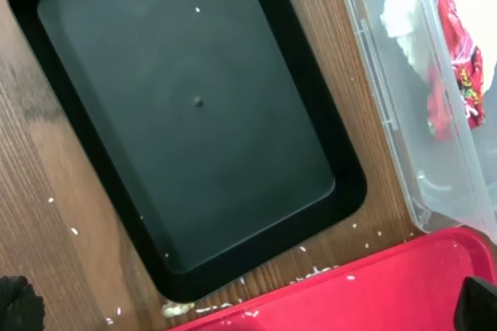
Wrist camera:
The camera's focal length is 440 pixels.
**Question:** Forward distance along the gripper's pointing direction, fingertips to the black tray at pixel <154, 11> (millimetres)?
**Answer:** about 286 mm

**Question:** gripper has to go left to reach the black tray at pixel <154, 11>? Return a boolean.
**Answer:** true

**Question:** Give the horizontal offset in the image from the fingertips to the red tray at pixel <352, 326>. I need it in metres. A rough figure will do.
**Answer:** right by 0.10 m

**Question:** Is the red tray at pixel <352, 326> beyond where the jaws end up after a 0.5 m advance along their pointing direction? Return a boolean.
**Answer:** false

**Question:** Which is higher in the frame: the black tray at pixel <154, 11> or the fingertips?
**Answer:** the black tray at pixel <154, 11>

